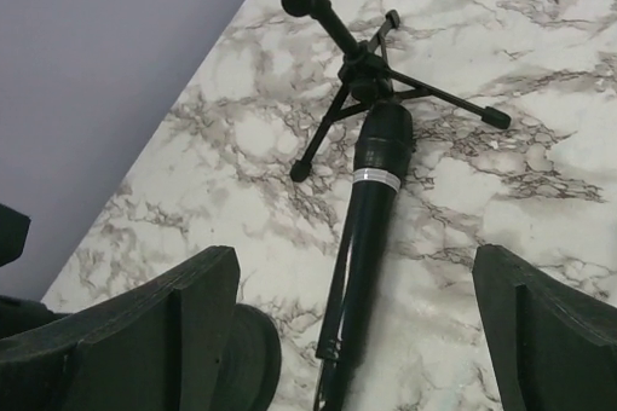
Distance, please: fingertips to the black microphone at [365, 248]. Measure in mm. Tell me briefly. It's 190 millimetres.
